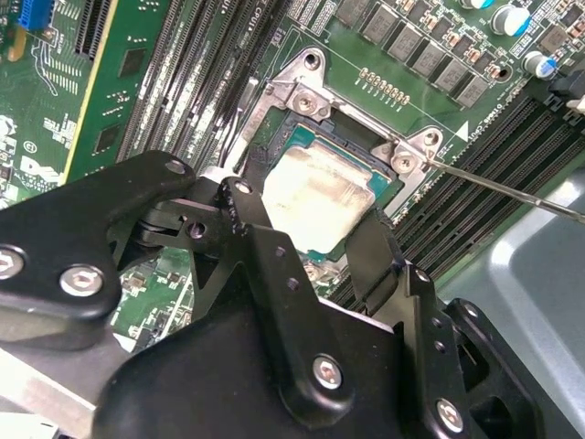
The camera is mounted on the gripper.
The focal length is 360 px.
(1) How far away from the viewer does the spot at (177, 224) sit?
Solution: Looks like 4 inches.
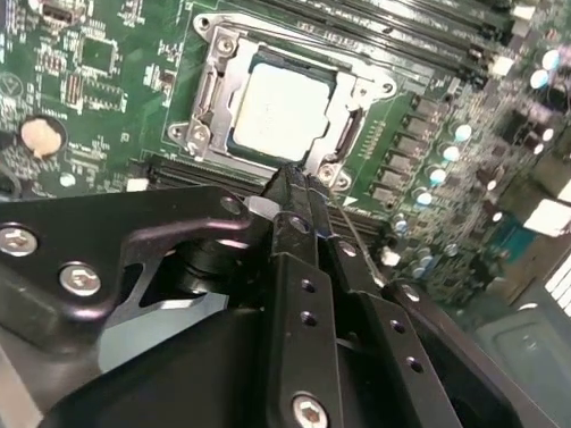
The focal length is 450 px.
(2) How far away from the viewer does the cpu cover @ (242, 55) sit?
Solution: Looks like 8 inches.
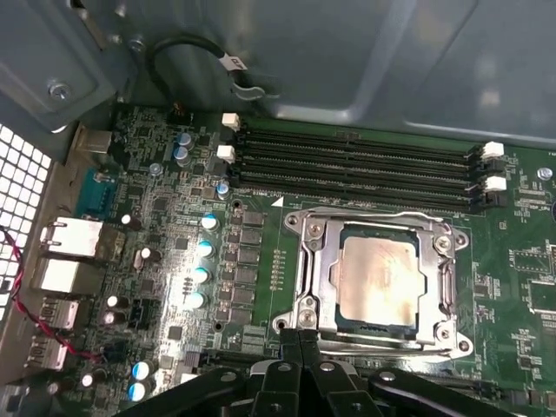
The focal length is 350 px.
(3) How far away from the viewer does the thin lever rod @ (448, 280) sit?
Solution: Looks like 7 inches.
